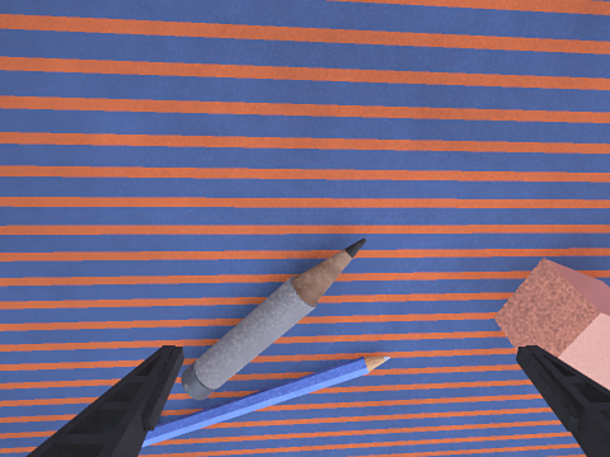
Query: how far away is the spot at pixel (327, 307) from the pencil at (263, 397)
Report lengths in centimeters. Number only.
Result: 5.7
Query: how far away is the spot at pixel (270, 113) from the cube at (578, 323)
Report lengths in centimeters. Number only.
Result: 13.7
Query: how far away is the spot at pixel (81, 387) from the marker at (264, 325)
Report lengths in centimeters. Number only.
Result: 9.9
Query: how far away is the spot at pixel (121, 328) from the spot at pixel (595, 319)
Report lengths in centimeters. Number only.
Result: 18.7
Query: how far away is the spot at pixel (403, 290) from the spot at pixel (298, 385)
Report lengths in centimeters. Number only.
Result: 6.8
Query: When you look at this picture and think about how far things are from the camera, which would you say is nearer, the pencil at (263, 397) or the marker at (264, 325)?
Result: marker
